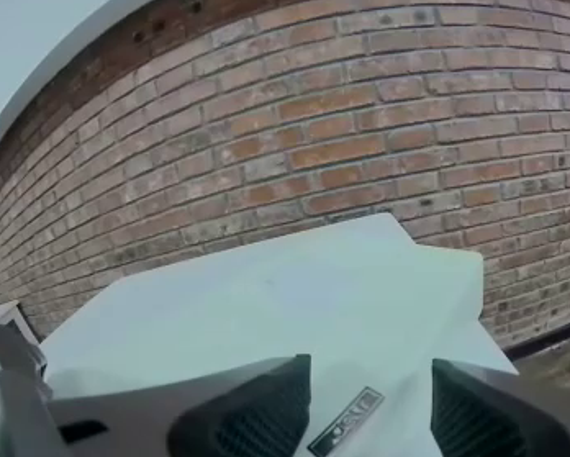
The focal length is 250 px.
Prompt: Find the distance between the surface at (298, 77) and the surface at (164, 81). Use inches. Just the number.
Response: 14.5

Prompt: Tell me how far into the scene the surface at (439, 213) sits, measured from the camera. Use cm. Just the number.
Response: 56.7

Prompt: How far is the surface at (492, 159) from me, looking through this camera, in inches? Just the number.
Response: 19.1

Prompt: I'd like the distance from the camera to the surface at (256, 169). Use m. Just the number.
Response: 0.647

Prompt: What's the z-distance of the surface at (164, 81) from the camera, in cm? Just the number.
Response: 63.0

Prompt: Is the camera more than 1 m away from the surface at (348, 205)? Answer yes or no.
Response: No.

